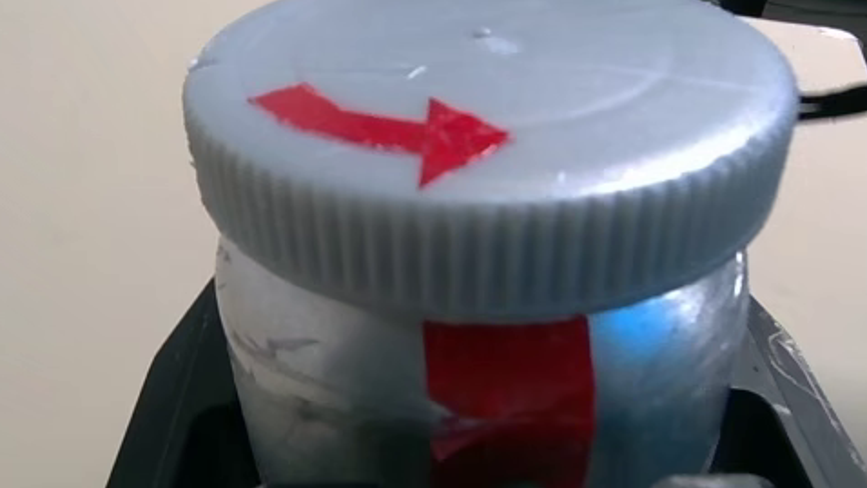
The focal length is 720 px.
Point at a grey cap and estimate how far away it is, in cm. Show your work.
Pixel: (467, 144)
Edges: (191, 144), (788, 144)
Apparent size = 788 - 191 = 597 px
Physical size: about 5.4 cm
Distance from the camera = focal length * physical size / apparent size = 720 * 5.4 / 597 = 6.5 cm
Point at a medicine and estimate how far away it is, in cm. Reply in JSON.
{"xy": [487, 184], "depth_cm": 5.6}
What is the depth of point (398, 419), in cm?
6.7
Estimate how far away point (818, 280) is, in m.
0.345
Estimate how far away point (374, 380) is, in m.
0.066
